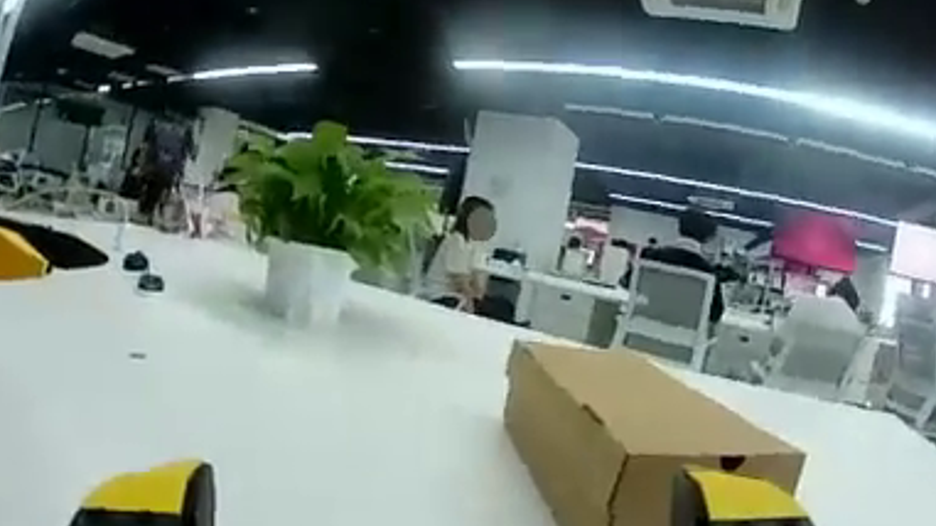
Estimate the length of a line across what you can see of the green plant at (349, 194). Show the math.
Real size ≈ 37.0 cm
Edges: (229, 162), (433, 217)
Size in the image = √((433 − 229)² + (217 − 162)²) = 211 px
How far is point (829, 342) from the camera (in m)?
1.91
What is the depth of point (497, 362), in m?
0.84
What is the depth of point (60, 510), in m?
0.22
